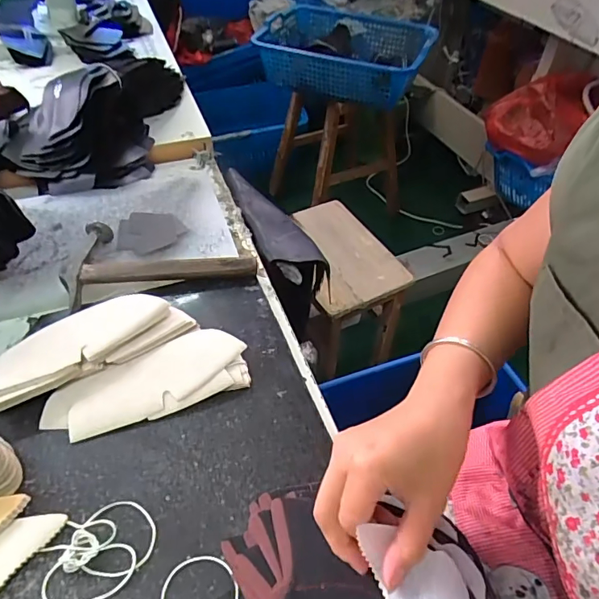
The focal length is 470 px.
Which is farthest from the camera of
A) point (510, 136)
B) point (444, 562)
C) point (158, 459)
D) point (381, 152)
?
point (381, 152)

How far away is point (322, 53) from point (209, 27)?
28.77 inches

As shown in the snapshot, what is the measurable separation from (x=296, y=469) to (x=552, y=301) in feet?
0.789

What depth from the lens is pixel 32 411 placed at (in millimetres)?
419

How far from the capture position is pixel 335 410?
77.4 centimetres

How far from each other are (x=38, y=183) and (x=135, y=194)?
134mm

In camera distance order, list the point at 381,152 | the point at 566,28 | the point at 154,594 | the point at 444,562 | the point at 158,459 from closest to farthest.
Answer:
the point at 444,562
the point at 154,594
the point at 158,459
the point at 566,28
the point at 381,152

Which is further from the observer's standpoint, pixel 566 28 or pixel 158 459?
pixel 566 28

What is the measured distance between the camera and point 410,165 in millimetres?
1811

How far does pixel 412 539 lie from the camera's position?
0.279 metres

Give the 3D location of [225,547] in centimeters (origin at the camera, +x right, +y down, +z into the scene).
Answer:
(-5.6, 18.8, 35.1)

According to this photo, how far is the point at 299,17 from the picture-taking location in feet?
4.594

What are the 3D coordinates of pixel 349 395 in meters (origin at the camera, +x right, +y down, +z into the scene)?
(0.085, 0.163, 0.779)

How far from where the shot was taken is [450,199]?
171.0cm

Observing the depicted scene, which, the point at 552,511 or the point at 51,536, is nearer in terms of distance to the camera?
the point at 552,511

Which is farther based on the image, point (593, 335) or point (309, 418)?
point (309, 418)

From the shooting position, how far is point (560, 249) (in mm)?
280

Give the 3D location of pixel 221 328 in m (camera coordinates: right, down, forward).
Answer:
(-0.081, 0.031, 0.489)

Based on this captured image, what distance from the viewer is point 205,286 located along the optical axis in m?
0.535

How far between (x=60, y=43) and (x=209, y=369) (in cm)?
82.3

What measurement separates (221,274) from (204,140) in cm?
29.4

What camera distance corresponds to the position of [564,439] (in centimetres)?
26.3

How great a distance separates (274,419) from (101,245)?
303mm
